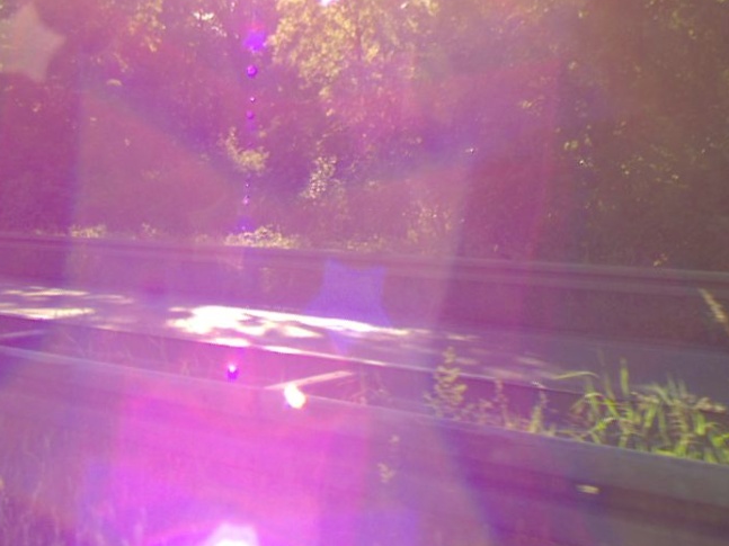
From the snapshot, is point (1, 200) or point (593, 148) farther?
point (1, 200)

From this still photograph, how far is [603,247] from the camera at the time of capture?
1803 centimetres

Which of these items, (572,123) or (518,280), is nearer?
(518,280)

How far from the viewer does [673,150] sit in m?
17.9

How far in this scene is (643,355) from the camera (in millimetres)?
12180

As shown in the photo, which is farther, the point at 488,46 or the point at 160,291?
the point at 488,46

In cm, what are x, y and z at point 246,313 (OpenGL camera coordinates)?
(-163, -53, -1543)

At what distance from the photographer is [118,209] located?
27.0 meters

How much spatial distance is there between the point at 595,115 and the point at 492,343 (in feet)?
24.6

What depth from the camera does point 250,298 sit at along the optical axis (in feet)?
54.9

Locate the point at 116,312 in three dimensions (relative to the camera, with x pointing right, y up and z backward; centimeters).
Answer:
(-325, -51, -1460)

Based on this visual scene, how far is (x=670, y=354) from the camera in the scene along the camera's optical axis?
12.4m

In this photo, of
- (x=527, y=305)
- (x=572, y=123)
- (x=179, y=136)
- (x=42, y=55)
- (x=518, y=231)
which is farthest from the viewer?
(x=179, y=136)

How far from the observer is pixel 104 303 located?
16.1 metres

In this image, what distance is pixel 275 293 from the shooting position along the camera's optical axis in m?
16.7

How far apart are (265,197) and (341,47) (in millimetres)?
11312

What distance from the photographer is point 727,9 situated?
17064 mm

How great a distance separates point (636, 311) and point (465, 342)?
2.25m

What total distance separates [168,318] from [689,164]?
8632mm

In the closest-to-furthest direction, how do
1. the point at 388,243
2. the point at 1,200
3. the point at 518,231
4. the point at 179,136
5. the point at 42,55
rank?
the point at 388,243
the point at 518,231
the point at 1,200
the point at 42,55
the point at 179,136

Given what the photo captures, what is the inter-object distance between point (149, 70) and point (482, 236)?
77.3 ft

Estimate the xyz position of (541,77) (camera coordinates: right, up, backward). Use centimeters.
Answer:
(288, 316, -1872)

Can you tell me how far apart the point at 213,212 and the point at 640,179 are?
1062 centimetres
